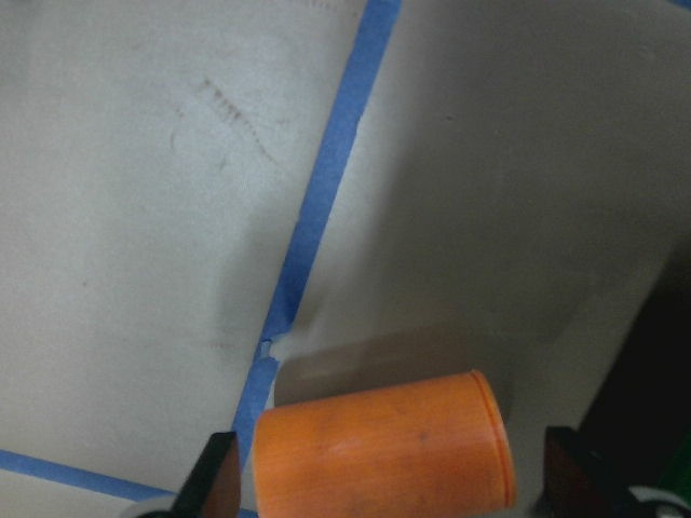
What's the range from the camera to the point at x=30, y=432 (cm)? Depth: 19.7 cm.
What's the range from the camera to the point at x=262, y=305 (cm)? Depth: 18.1 cm.
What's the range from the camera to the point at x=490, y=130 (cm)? Depth: 16.2 cm.
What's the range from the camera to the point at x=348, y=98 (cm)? Depth: 15.8 cm.
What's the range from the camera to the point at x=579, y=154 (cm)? Depth: 16.5 cm.
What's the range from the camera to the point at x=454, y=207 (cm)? Depth: 17.0 cm.
